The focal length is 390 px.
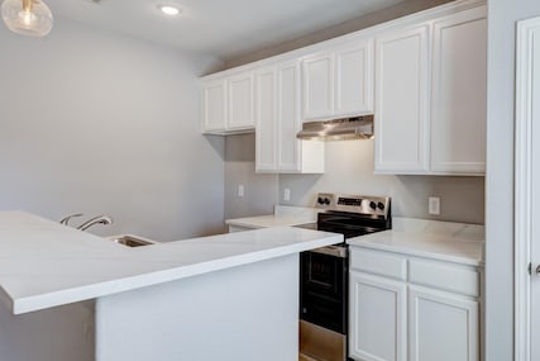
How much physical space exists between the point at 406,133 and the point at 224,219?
8.81ft

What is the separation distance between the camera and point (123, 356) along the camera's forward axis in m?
1.15

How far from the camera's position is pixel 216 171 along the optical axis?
4.46 m

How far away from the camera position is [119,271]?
1044mm

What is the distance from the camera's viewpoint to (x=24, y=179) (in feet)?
10.8

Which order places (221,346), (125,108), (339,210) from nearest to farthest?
(221,346) → (339,210) → (125,108)

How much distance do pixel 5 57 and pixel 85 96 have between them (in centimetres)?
59

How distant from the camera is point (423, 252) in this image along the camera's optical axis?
2.06m

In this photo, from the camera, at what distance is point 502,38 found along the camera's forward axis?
1658 mm

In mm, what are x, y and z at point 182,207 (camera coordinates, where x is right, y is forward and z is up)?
(-892, 4183, -272)

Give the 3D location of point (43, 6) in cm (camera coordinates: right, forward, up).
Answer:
(-112, 205, 87)

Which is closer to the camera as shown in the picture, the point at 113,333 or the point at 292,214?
the point at 113,333

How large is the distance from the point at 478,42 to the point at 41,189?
3.39 m

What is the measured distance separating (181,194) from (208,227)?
20.1 inches

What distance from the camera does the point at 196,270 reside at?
1.11 metres

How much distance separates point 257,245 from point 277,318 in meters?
0.39

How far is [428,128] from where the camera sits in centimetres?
228

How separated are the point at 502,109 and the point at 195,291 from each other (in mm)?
1531

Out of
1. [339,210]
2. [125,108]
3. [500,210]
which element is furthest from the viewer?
[125,108]

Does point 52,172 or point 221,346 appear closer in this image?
point 221,346

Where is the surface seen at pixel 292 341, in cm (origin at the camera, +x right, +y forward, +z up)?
(10, 161, -66)

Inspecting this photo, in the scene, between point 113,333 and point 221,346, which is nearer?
point 113,333

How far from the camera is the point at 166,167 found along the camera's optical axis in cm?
406
